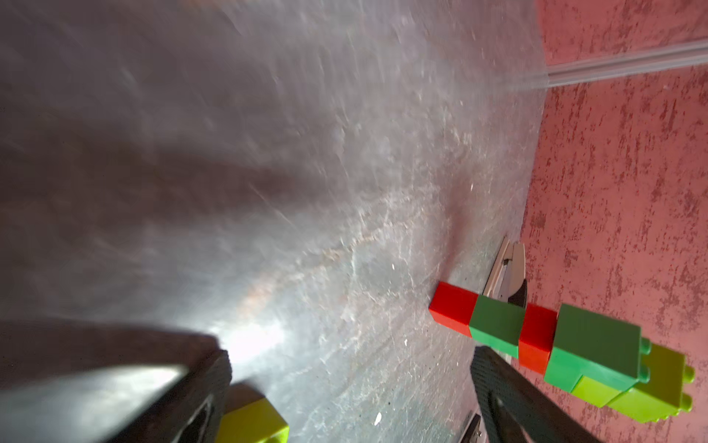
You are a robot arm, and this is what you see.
Measured from the camera, the lime brick at (253, 422) is 10.2 centimetres away.
Seen from the wrist camera, the lime brick at (253, 422) sits off the gripper axis vertically, at 2.7 centimetres down.
To grasp the lime brick at (253, 422), the jaws have to slide left.
